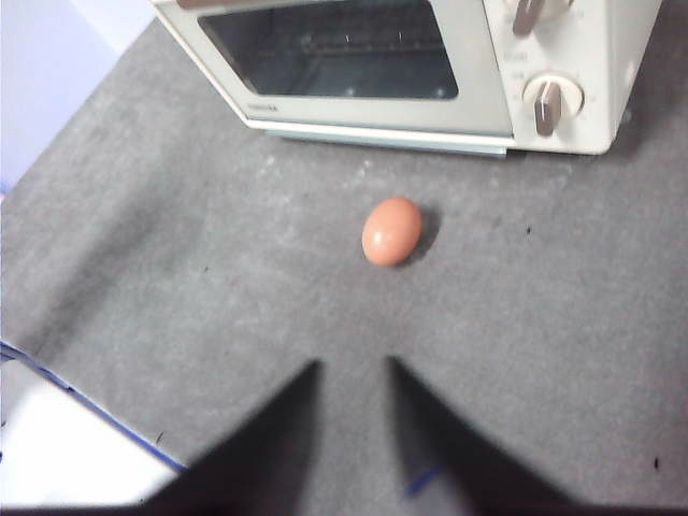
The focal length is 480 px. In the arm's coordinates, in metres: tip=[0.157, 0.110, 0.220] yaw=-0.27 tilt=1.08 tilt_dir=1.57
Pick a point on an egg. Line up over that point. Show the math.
Egg: at (390, 230)
Where the gripper would land: (514, 511)
Offset right in the picture ~ -0.047 m
Offset up in the picture ~ 0.184 m
Picture right, in the arm's axes = (cos(yaw), sin(yaw)) = (cos(-0.27), sin(-0.27)) = (0.964, -0.267)
Picture up, in the arm's axes = (-sin(yaw), cos(yaw)) = (0.267, 0.964)
Move = offset right * picture right + offset up * picture up = -0.047 * (0.964, -0.267) + 0.184 * (0.267, 0.964) = (0.004, 0.190) m
Target = tip + move = (0.157, 0.110) + (0.004, 0.190) = (0.161, 0.300) m
Distance to move = sqrt(0.004**2 + 0.190**2) = 0.190 m
Lined up already (within 0.02 m)? 0.190 >= 0.02, so no
